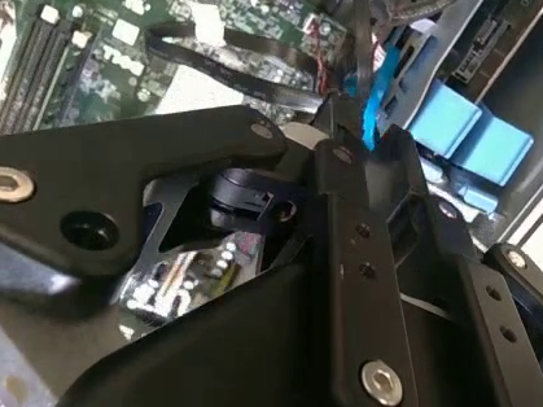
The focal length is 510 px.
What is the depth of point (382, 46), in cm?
27.9
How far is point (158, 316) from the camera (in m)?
0.405
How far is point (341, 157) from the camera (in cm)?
11.5
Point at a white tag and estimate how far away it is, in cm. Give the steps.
Location: (206, 12)
Opposite edges: (205, 4), (213, 46)
Size in pixels = sqrt((213 - 205)**2 + (46 - 4)**2) = 43 px
Actual size ~ 1.8 cm
Distance = focal length * actual size / size in pixels = 510 * 1.8 / 43 = 21.3 cm
